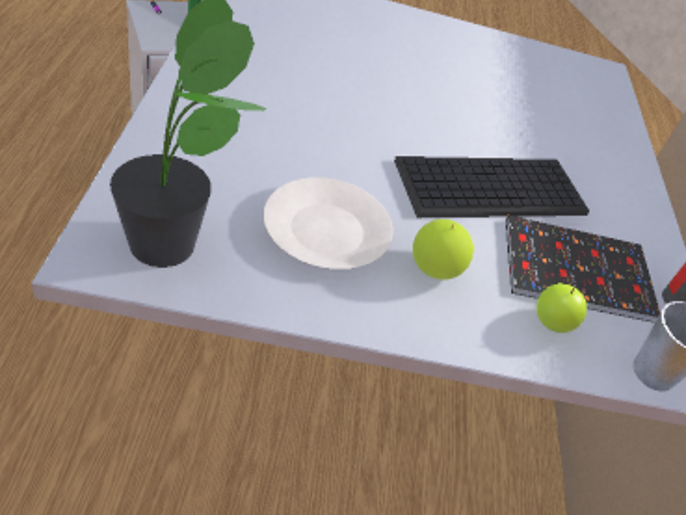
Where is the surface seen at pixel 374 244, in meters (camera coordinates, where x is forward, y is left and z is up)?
(0.939, -0.045, 0.018)

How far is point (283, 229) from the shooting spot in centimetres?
93.1

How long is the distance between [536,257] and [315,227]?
1.061 feet

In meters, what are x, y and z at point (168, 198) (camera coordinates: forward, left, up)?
(0.805, 0.197, 0.068)

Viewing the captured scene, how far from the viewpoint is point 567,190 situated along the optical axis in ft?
3.619

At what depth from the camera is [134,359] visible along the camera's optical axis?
185.0cm

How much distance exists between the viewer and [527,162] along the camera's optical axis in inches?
44.70

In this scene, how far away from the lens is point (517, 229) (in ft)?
3.336

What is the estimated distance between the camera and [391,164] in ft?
3.574

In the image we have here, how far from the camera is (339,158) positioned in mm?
1074

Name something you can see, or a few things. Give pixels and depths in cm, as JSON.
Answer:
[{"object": "keyboard", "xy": [488, 186], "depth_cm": 106.9}, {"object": "cup", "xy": [668, 354], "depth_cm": 81.2}, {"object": "plate", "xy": [328, 224], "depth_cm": 96.3}]

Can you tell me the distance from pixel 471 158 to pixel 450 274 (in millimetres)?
296

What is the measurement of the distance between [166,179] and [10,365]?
1203 millimetres

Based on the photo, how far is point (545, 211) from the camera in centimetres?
106.1
